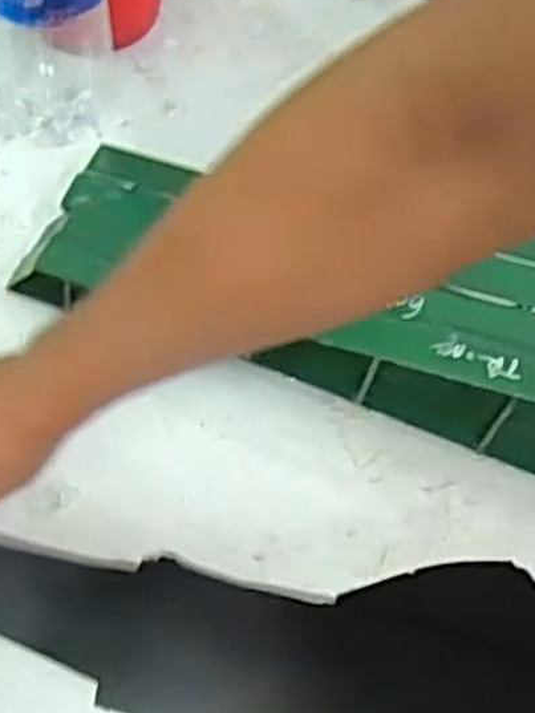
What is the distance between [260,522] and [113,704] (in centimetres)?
13.7

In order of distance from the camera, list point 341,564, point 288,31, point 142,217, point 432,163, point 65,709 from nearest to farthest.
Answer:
1. point 432,163
2. point 65,709
3. point 341,564
4. point 142,217
5. point 288,31

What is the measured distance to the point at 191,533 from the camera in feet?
1.890

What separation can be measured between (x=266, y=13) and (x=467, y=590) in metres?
0.527

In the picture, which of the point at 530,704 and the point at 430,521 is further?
the point at 430,521

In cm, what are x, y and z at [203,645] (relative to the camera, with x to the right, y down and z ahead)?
(-3.7, 16.6, 53.7)

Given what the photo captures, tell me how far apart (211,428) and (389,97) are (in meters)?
0.343

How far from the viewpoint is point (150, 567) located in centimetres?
55.2

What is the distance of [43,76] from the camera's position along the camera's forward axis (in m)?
0.750

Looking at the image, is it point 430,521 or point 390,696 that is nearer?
point 390,696

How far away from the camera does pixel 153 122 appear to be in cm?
75.6

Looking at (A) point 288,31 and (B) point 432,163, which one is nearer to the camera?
(B) point 432,163

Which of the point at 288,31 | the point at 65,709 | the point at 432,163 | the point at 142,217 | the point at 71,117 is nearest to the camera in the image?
the point at 432,163

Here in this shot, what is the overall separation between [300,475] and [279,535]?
0.042m

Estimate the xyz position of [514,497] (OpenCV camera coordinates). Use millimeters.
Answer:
(160, 91, 611)

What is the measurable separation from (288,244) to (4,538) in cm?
30.2

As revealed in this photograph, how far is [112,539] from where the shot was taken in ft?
1.874

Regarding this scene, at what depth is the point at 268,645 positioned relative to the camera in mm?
538

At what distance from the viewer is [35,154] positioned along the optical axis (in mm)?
724

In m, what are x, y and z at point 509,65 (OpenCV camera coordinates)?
(0.073, -0.088, 0.288)

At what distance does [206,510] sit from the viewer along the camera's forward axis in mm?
584

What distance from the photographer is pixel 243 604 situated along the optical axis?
0.548 meters

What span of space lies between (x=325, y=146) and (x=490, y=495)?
34.8 cm
